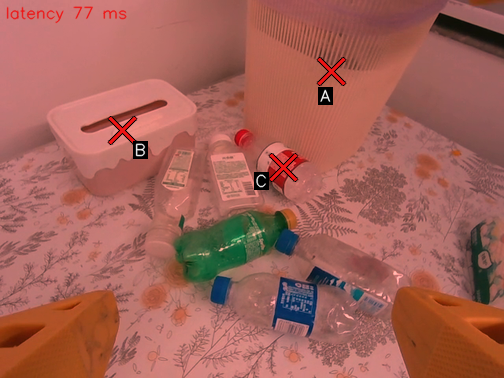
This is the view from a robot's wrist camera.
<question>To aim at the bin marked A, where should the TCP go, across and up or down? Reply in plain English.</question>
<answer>10.1 centimetres right and 3.8 centimetres up.</answer>
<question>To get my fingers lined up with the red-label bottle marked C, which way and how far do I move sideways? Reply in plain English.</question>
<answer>Maybe 4.5 centimetres right.</answer>
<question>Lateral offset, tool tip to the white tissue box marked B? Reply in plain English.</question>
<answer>Close to 17.9 centimetres left.</answer>
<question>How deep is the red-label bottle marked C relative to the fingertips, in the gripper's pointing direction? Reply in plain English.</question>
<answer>Around 34.9 centimetres to go.</answer>
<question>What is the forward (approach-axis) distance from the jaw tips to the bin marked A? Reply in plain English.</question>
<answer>Looks like 35.7 centimetres.</answer>
